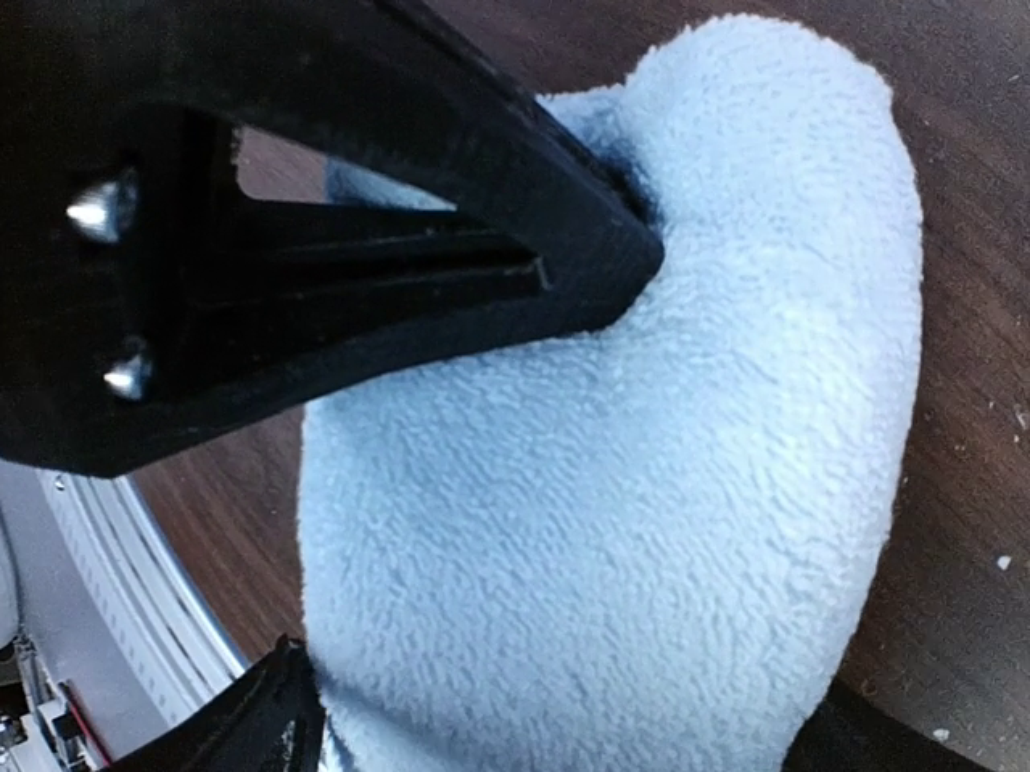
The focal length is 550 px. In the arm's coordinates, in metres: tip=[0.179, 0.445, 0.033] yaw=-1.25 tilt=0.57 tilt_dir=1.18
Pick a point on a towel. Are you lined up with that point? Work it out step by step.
Towel: at (591, 550)
Where the gripper would land: (531, 674)
Offset right in the image ≈ 0.017 m
Offset up in the image ≈ 0.033 m
Image right, in the arm's axes = (cos(yaw), sin(yaw)) = (cos(-1.25), sin(-1.25)) = (0.315, -0.949)
Image up, in the arm's axes = (-sin(yaw), cos(yaw)) = (0.949, 0.315)
Move = offset right * image right + offset up * image up = 0.017 * (0.315, -0.949) + 0.033 * (0.949, 0.315) = (0.037, -0.006) m
New position = tip + move = (0.179, 0.445) + (0.037, -0.006) = (0.216, 0.439) m
Distance to move = sqrt(0.037^2 + (-0.006)^2) = 0.037 m
Lined up (within 0.02 m)? 0.037 >= 0.02, so no
